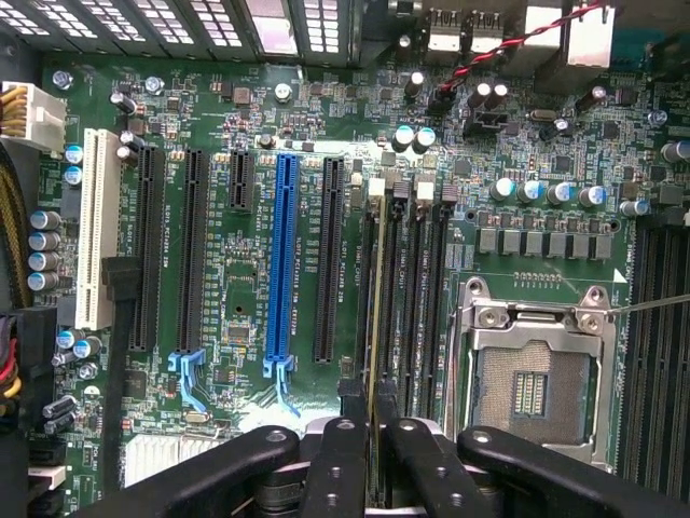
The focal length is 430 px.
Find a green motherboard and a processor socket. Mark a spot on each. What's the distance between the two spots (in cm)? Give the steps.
Green motherboard: pixel (260, 162), depth ≈ 19.3 cm
Processor socket: pixel (536, 382), depth ≈ 19.4 cm
Difference in the image plane ≈ 16.2 cm
Depth difference = 19.4 − 19.3 = 0.1 cm
Total distance = √(difference in the image plane² + depth difference²) = √(16.2² + 0.1²) = 16.2 cm
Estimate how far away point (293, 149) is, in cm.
19.4
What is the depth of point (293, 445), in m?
0.10
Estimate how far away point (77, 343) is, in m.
0.19
